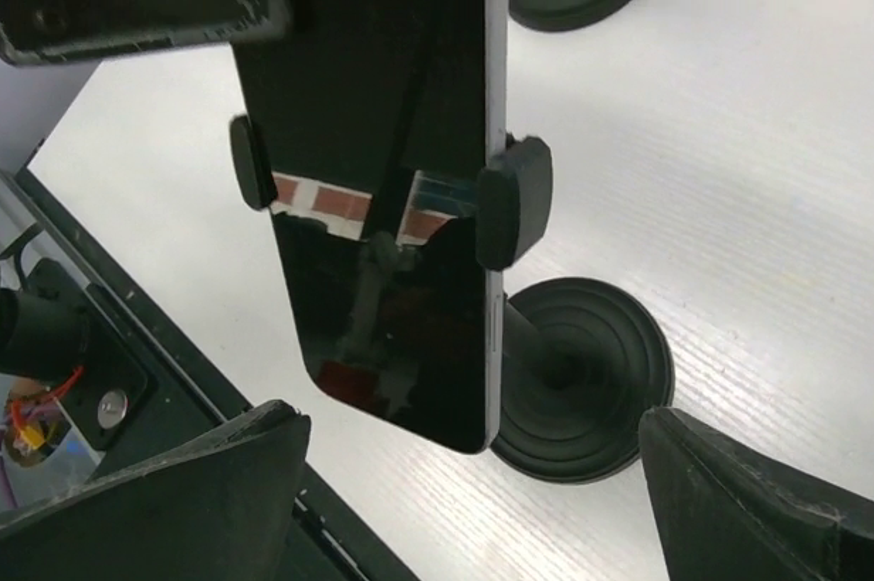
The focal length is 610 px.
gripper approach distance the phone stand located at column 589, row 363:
11 centimeters
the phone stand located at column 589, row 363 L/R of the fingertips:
Right
